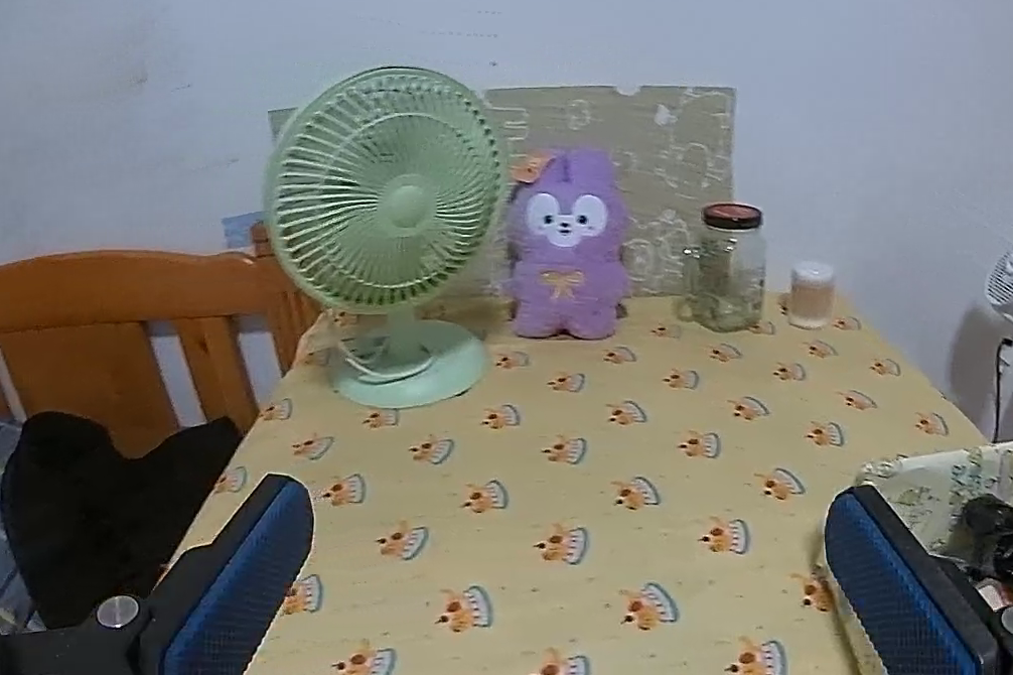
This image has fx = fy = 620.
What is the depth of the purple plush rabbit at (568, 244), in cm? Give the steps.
Real size ≈ 22.1 cm
Edge pixels: (568, 150), (568, 331)
Apparent size = 331 - 150 = 181 px
Distance from the camera = focal length · real size / apparent size = 620 · 22.1 / 181 = 75.7 cm
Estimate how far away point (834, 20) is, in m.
0.715
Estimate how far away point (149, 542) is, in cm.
68.4
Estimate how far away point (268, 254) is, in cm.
75.1
